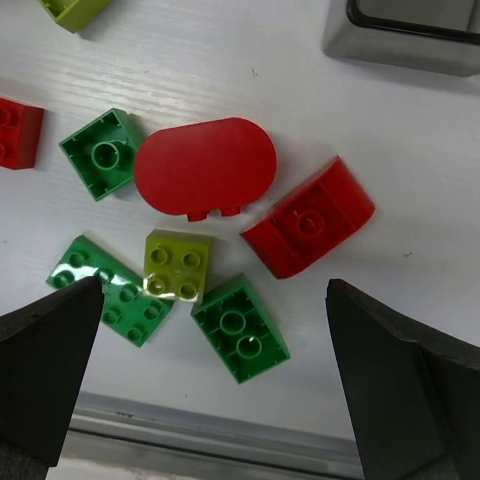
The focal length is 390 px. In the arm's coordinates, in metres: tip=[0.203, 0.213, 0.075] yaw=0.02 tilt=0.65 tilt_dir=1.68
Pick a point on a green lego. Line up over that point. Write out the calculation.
Green lego: pixel (233, 319)
Going straight down, the gripper lands at: (226, 246)
Error right in the picture ~ 0.004 m
Error up in the picture ~ -0.036 m
Picture right, in the arm's axes = (cos(yaw), sin(yaw)) = (cos(0.02), sin(0.02)) = (1.000, 0.020)
Picture up, in the arm's axes = (-sin(yaw), cos(yaw)) = (-0.020, 1.000)
Move = error right * picture right + error up * picture up = 0.004 * (1.000, 0.020) + (-0.036) * (-0.020, 1.000) = (0.005, -0.036) m
Target = tip + move = (0.203, 0.213) + (0.005, -0.036) = (0.208, 0.177) m
Distance to move = sqrt(0.005**2 + (-0.036)**2) = 0.036 m
Lined up before the move (within 0.02 m)? 0.036 >= 0.02, so no
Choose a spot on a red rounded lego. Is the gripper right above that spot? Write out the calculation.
Red rounded lego: pixel (197, 169)
Going straight down, the gripper lands at: (226, 246)
Error right in the picture ~ -0.010 m
Error up in the picture ~ 0.042 m
Picture right, in the arm's axes = (cos(yaw), sin(yaw)) = (cos(0.02), sin(0.02)) = (1.000, 0.020)
Picture up, in the arm's axes = (-sin(yaw), cos(yaw)) = (-0.020, 1.000)
Move = error right * picture right + error up * picture up = -0.010 * (1.000, 0.020) + 0.042 * (-0.020, 1.000) = (-0.011, 0.042) m
Target = tip + move = (0.203, 0.213) + (-0.011, 0.042) = (0.192, 0.255) m
Distance to move = sqrt((-0.011)**2 + 0.042**2) = 0.043 m
Lined up (within 0.02 m)? 0.043 >= 0.02, so no
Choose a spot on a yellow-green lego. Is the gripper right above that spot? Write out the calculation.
Yellow-green lego: pixel (175, 262)
Going straight down, the gripper lands at: (226, 246)
Error right in the picture ~ -0.024 m
Error up in the picture ~ -0.004 m
Picture right, in the arm's axes = (cos(yaw), sin(yaw)) = (cos(0.02), sin(0.02)) = (1.000, 0.020)
Picture up, in the arm's axes = (-sin(yaw), cos(yaw)) = (-0.020, 1.000)
Move = error right * picture right + error up * picture up = -0.024 * (1.000, 0.020) + (-0.004) * (-0.020, 1.000) = (-0.024, -0.004) m
Target = tip + move = (0.203, 0.213) + (-0.024, -0.004) = (0.179, 0.209) m
Distance to move = sqrt((-0.024)**2 + (-0.004)**2) = 0.024 m
Lined up (within 0.02 m)? 0.024 >= 0.02, so no
